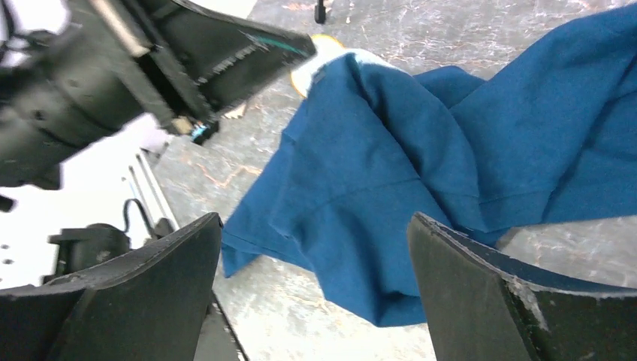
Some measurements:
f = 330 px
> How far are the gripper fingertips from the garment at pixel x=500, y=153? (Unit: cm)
Roughly 16.3 cm.
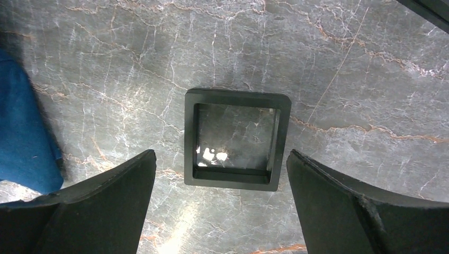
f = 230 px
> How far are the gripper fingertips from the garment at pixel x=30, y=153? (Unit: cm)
Roughly 14.8 cm.
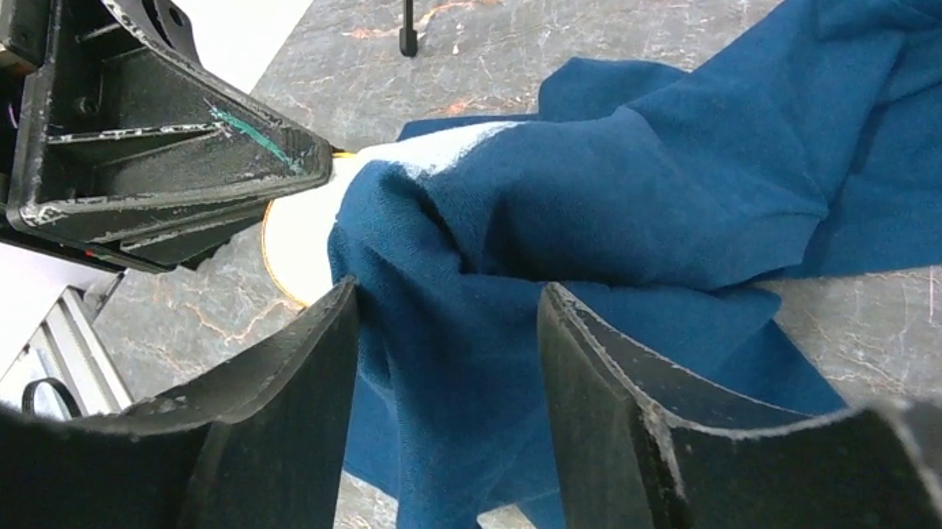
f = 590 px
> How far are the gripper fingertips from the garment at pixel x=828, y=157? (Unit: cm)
Roughly 20.7 cm.
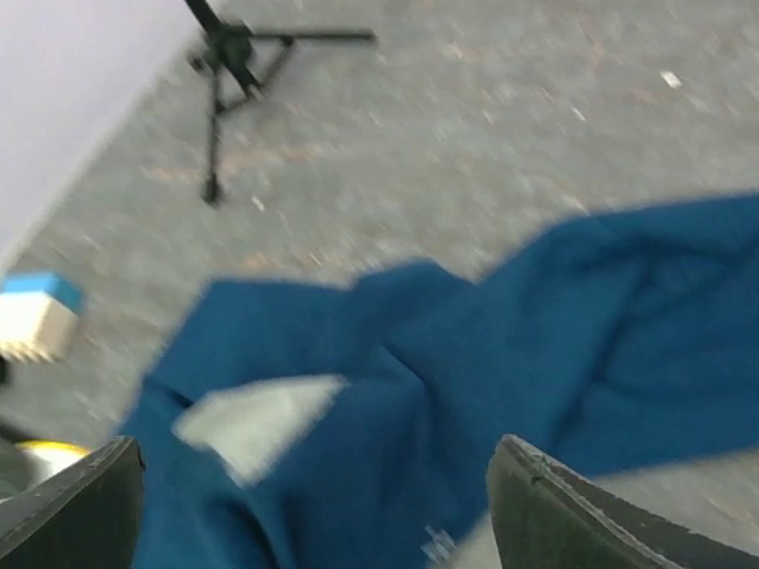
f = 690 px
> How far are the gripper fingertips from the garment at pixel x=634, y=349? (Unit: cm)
Roughly 25.3 cm.
